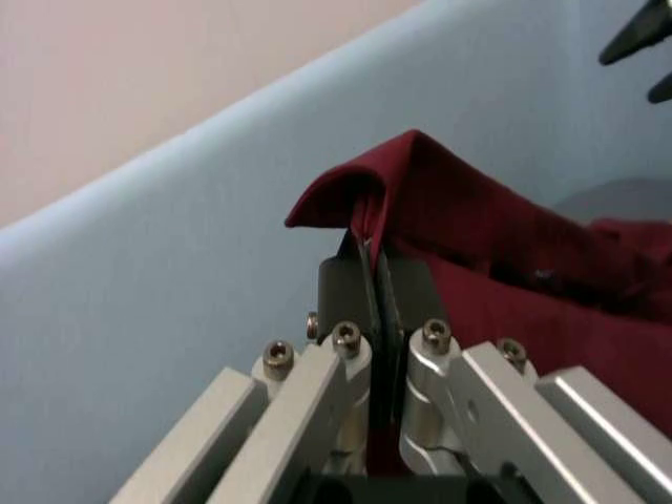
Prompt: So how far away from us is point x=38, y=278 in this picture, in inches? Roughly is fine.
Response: 20 in

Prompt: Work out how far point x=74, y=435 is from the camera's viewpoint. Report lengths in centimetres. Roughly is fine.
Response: 54 cm

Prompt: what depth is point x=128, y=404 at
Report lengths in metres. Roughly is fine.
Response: 0.56 m

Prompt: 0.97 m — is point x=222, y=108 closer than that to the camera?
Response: yes

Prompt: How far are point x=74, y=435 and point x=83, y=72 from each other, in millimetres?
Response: 444 mm

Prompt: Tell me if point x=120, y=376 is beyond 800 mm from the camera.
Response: no

